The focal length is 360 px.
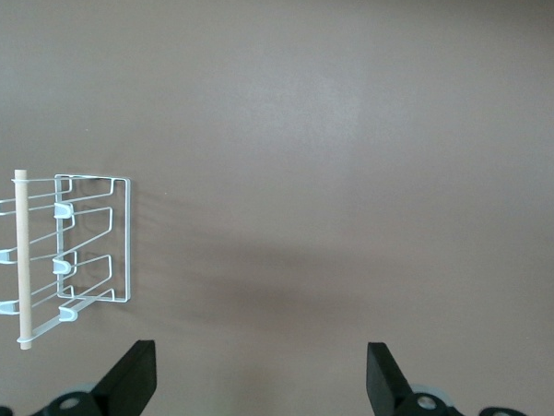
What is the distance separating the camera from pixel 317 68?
57.9 cm

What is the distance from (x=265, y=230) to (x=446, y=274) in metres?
0.325

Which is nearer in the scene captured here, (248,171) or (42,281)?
(248,171)

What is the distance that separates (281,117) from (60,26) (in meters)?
0.398

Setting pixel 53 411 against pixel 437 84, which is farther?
pixel 437 84

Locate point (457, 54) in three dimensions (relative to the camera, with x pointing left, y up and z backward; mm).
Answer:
(-286, 242, -558)

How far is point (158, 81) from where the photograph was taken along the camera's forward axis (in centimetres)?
60.3

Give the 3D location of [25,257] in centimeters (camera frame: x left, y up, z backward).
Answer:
(34.2, -6.8, -49.0)

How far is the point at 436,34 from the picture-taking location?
556 mm

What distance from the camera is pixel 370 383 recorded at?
0.473 feet

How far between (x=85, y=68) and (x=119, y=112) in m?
0.091

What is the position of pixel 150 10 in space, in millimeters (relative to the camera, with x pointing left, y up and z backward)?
(205, 321, -588)

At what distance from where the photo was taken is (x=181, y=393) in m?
0.683

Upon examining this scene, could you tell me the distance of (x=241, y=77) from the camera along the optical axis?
59.1 centimetres

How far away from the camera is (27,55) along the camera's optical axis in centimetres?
61.5

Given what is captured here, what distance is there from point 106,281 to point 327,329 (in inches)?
16.34

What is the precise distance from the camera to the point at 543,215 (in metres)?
0.581

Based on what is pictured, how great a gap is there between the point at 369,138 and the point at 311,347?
38.4cm

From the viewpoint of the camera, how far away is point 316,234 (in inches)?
24.31

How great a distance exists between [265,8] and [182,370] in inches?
25.77

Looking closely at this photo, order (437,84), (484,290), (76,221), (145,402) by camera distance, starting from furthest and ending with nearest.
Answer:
(76,221), (484,290), (437,84), (145,402)

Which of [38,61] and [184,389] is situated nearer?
[38,61]

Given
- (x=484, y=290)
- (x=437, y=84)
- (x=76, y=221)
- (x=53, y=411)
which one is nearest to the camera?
(x=53, y=411)
